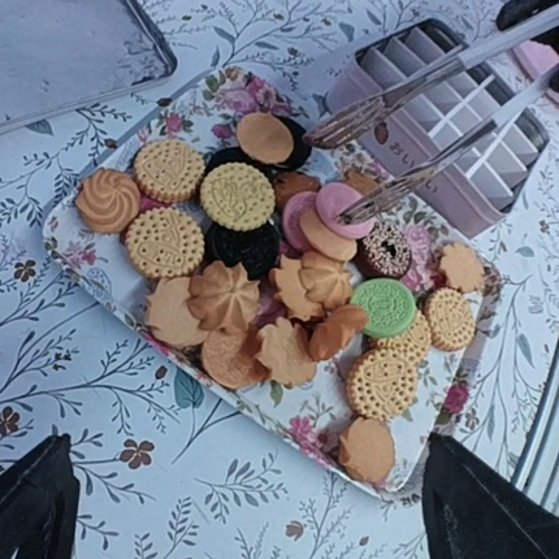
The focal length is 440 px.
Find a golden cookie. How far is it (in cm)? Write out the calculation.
Position in the image: (164, 239)
Opposite edges: (126, 246), (203, 239)
Size in the image = sqrt((203 - 126)^2 + (246 - 239)^2) = 77 px
Physical size ≈ 4.6 cm
Depth = focal length * physical size / size in the image = 440 * 4.6 / 77 = 26.3 cm
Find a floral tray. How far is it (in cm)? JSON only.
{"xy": [308, 416], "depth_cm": 25.4}
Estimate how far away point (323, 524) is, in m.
0.230
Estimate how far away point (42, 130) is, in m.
0.286
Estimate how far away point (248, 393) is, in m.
0.250
